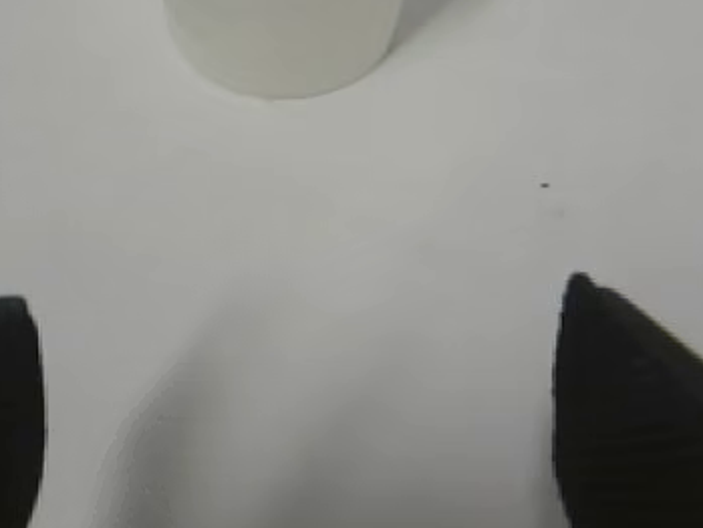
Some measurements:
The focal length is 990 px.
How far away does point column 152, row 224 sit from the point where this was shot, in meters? 0.186 meters
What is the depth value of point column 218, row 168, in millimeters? 194 millimeters
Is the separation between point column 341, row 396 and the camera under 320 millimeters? yes
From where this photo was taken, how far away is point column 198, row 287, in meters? 0.179 meters
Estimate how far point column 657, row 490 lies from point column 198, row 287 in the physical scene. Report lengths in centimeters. 10.1 centimeters
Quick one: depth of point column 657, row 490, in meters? 0.097 meters
